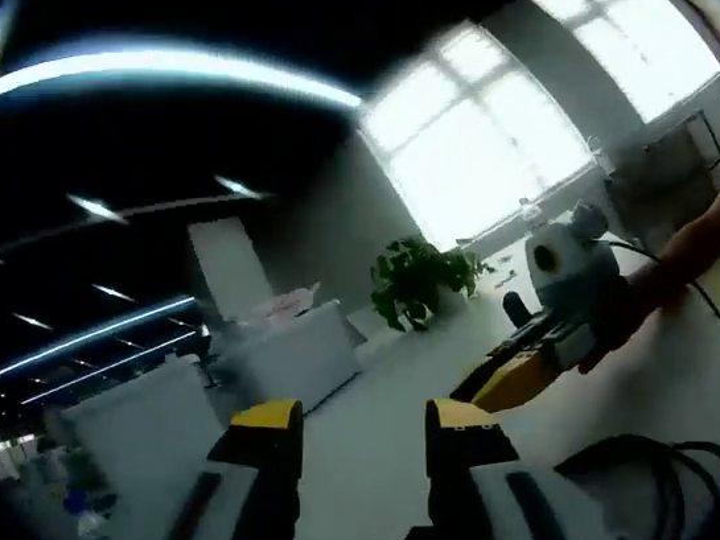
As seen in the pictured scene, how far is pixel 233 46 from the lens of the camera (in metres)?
1.441

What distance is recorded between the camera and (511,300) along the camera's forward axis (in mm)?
267

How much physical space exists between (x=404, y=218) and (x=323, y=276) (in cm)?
133.4

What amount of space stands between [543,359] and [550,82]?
8.796 feet

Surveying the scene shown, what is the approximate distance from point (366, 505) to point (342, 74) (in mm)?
2997

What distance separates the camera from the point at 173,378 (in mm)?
492

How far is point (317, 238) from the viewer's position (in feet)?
11.240

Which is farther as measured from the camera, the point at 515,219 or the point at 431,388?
the point at 515,219

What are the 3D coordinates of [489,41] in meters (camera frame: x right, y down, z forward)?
(1.202, -2.144, 1.735)

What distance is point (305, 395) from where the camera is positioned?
0.686m

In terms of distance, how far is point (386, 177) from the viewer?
2724 millimetres

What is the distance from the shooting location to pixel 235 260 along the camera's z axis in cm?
293.3

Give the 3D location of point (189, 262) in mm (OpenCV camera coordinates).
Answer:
(-1998, -87, 2833)

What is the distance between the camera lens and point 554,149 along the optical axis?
1773 mm

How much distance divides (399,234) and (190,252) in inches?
91.48

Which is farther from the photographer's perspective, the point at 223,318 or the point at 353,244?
the point at 353,244

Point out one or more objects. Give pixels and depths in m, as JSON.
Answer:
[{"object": "white worktop", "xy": [369, 446], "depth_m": 0.356}, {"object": "leafy plant", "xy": [420, 277], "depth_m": 0.926}]

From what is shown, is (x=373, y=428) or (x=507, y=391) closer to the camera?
(x=507, y=391)
